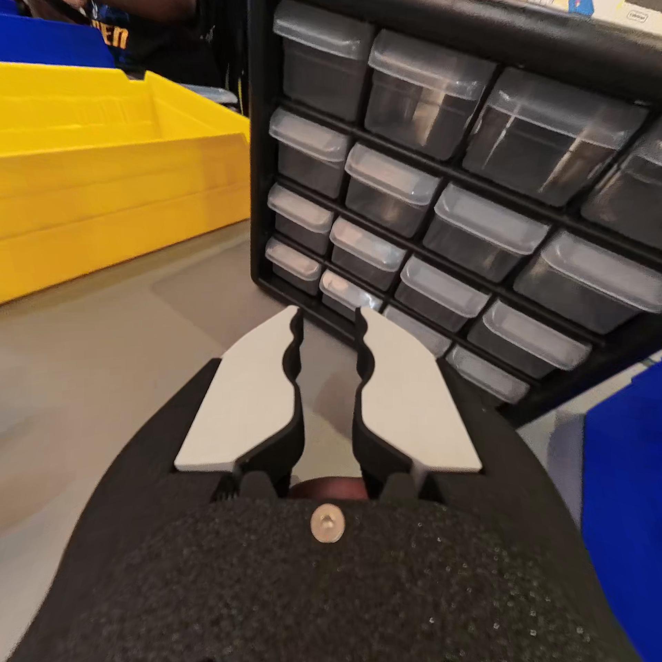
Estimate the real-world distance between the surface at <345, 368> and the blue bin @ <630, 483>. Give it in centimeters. 20.2 centimeters
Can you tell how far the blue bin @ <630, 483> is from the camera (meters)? 0.178 meters
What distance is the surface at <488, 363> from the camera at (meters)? 0.199 meters
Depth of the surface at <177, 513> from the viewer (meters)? 0.054 meters
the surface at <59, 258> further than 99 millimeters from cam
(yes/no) yes
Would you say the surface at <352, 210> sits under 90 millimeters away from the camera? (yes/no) no
